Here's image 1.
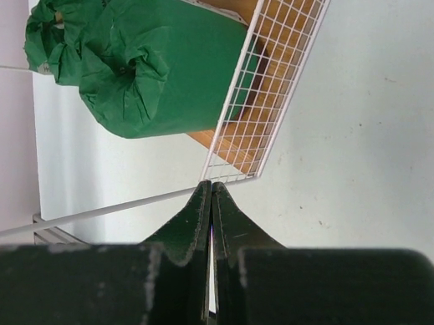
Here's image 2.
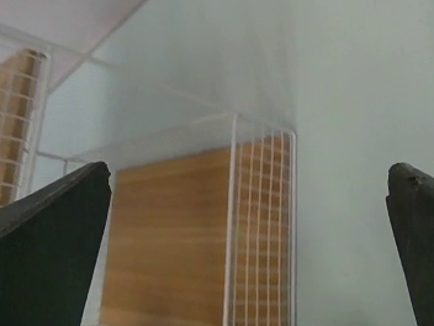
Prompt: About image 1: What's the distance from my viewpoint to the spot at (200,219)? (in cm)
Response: About 9.9 cm.

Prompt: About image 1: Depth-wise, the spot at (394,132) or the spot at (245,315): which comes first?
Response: The spot at (245,315).

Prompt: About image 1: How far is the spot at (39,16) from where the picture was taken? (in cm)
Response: About 30.1 cm.

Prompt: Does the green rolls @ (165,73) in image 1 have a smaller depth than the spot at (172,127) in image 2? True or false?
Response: True.

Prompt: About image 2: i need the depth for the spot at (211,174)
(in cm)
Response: About 51.9 cm.

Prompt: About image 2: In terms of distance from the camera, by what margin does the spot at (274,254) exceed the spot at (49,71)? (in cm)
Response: About 13.9 cm.

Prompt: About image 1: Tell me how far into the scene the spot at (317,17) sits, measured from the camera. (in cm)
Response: About 25.2 cm.

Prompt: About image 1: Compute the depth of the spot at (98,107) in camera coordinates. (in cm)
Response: About 24.5 cm.

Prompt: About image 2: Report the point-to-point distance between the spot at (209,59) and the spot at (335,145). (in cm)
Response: About 22.2 cm.

